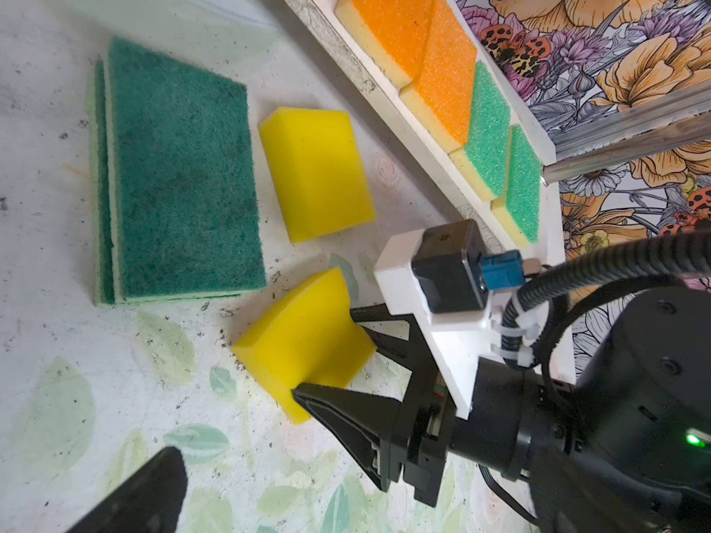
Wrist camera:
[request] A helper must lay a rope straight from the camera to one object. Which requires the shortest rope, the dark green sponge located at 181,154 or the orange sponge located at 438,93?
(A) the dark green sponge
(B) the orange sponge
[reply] A
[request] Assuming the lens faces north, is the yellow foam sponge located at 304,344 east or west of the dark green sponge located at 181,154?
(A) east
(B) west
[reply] A
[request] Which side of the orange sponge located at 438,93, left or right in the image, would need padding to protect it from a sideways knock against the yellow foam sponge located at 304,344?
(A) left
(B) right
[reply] A
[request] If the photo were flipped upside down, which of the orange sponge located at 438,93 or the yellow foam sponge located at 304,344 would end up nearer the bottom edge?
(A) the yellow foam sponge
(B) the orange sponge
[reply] B
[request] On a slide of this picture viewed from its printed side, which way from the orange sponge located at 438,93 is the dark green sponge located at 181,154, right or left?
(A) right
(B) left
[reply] B
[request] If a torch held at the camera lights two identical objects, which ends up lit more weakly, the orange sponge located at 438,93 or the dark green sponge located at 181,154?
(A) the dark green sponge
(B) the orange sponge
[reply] B
